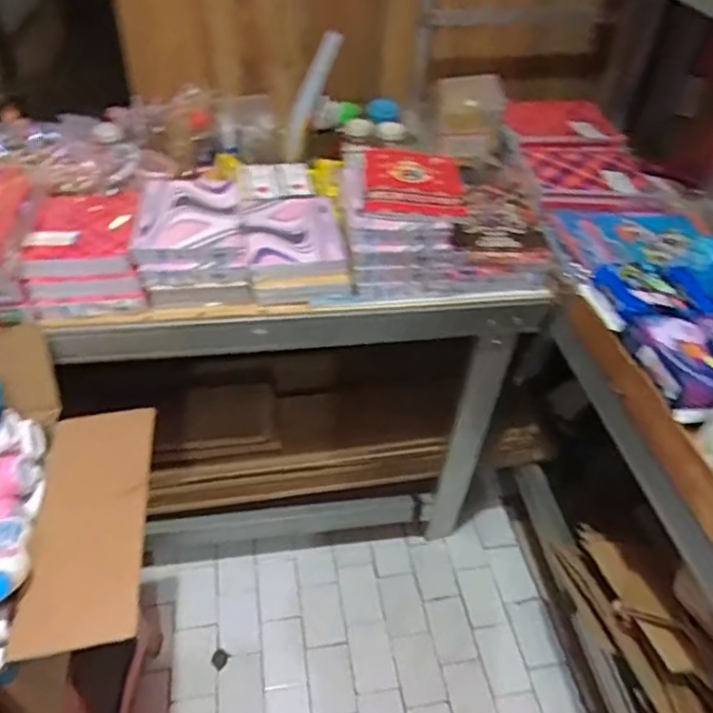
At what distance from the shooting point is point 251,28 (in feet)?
4.094

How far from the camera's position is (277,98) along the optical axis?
135.0cm

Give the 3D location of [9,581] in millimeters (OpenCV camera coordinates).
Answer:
(-393, 254, 680)

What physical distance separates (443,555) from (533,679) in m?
0.331

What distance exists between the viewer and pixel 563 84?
164.7cm

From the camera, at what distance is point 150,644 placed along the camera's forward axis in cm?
129.0

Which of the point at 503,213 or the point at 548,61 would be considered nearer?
the point at 503,213

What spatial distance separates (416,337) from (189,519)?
27.82 inches

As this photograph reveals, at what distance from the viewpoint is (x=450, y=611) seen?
1428 mm

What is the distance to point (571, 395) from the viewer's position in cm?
156.4

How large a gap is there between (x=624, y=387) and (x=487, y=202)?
0.445 meters

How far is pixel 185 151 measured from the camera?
1232 millimetres

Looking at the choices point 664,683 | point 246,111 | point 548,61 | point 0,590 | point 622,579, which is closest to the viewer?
point 0,590

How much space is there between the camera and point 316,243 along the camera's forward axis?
3.276 feet

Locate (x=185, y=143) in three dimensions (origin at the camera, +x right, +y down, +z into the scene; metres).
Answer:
(-0.344, -0.430, 1.214)

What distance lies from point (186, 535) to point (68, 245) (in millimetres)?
760

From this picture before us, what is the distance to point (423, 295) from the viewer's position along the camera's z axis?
3.355 ft

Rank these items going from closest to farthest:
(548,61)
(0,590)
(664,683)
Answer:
(0,590)
(664,683)
(548,61)

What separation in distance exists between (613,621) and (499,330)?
1.719ft

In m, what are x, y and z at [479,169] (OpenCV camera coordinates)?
(0.244, -0.370, 1.192)

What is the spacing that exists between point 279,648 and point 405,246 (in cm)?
93.8

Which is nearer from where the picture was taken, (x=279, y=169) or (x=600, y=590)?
(x=600, y=590)

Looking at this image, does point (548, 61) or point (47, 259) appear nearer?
point (47, 259)
